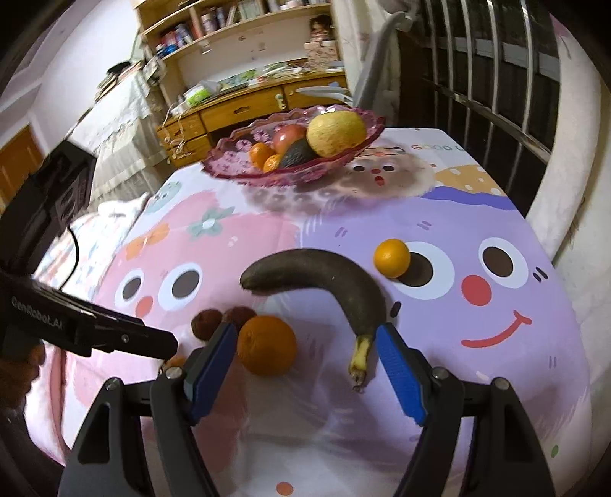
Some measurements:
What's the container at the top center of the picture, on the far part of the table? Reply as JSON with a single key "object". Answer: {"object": "pink fruit bowl"}
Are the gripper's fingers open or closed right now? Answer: The gripper's fingers are open.
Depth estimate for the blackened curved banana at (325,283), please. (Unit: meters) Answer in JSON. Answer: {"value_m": 0.182}
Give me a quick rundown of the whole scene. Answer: A gripper with blue-padded fingers is reaching over a table covered with a colorful cartoon-face cloth. Several pieces of fruit lie on the cloth, and more sit in a bowl further back. Behind the table there's a wooden desk with drawers and shelves, plus a barred window on the right.
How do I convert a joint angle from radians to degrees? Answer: Multiply the radians by 180 and divide by pi, so 1 rad is about 57.3 degrees.
